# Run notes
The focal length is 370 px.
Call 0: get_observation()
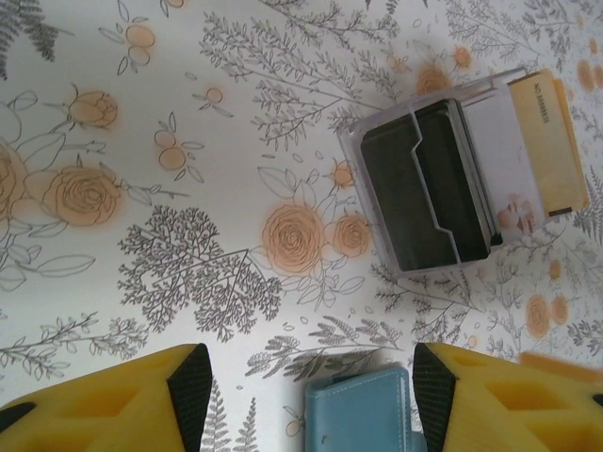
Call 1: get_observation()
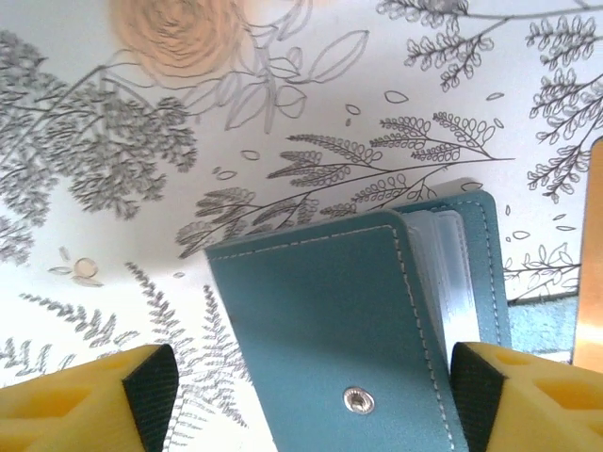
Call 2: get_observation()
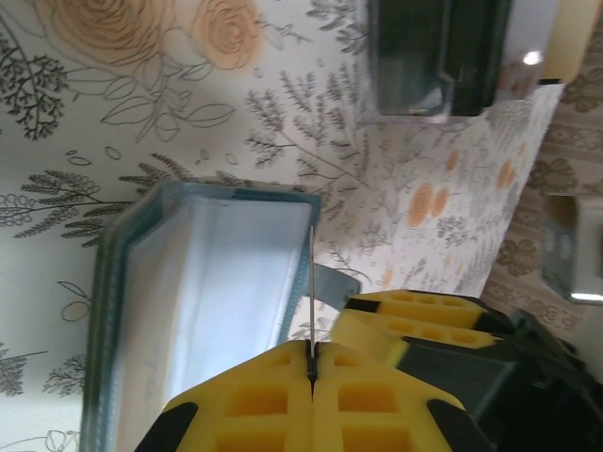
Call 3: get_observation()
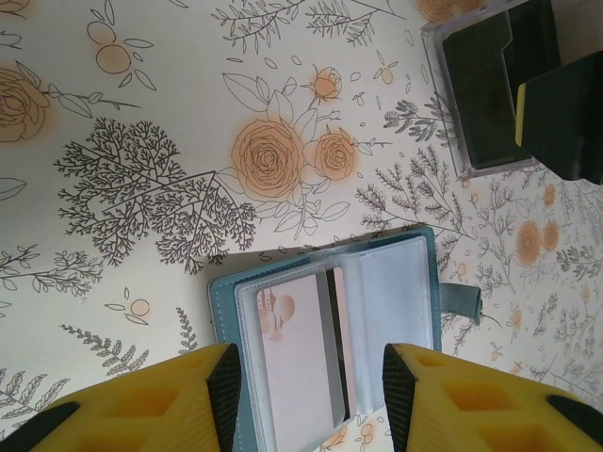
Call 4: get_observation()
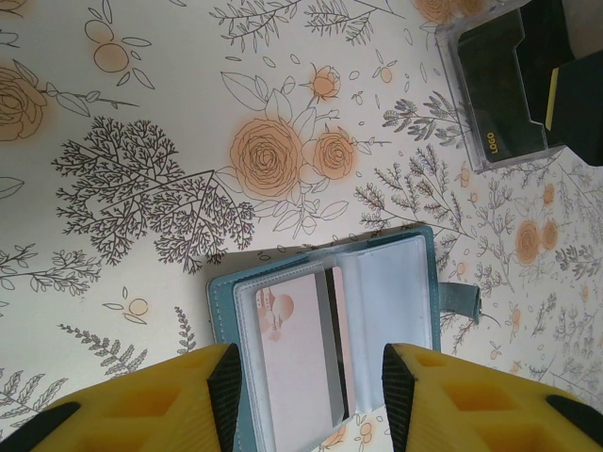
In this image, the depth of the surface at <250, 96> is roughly eighteen centimetres.
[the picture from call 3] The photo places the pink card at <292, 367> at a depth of eighteen centimetres.
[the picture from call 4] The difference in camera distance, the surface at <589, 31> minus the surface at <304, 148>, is four centimetres.
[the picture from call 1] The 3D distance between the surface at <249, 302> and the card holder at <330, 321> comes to three centimetres.
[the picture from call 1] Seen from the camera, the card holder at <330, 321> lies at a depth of ten centimetres.
